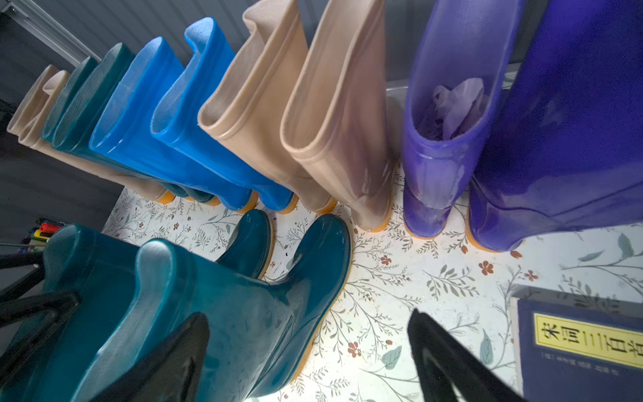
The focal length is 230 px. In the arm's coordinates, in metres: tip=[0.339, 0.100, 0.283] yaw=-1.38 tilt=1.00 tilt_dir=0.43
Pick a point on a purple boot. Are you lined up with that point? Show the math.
Purple boot: pixel (436, 161)
Spot straight below the gripper: (376, 328)
Gap right in the image ~ 0.066 m
Gap up in the image ~ 0.076 m
Image right, in the arm's axes = (cos(yaw), sin(yaw)) = (cos(-1.38), sin(-1.38)) = (0.190, -0.982)
Image up, in the arm's axes = (-sin(yaw), cos(yaw)) = (0.982, 0.190)
Move = gap right * image right + gap up * image up = 0.066 * (0.190, -0.982) + 0.076 * (0.982, 0.190) = (0.087, -0.050) m
Goal = tip + move = (0.339, 0.100) + (0.087, -0.050) = (0.426, 0.050) m
Length of the move = sqrt(0.087**2 + (-0.050)**2) = 0.100 m
Lined up (within 0.02 m)? 0.100 >= 0.02, so no
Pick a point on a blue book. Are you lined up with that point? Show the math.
Blue book: pixel (579, 346)
Spot straight below the gripper: (376, 328)
Gap right in the image ~ 0.207 m
Gap up in the image ~ -0.013 m
Image right, in the arm's axes = (cos(yaw), sin(yaw)) = (cos(-1.38), sin(-1.38)) = (0.190, -0.982)
Image up, in the arm's axes = (-sin(yaw), cos(yaw)) = (0.982, 0.190)
Move = gap right * image right + gap up * image up = 0.207 * (0.190, -0.982) + (-0.013) * (0.982, 0.190) = (0.027, -0.206) m
Goal = tip + move = (0.339, 0.100) + (0.027, -0.206) = (0.366, -0.106) m
Length of the move = sqrt(0.027**2 + (-0.206)**2) = 0.208 m
Lined up (within 0.02 m)? 0.208 >= 0.02, so no
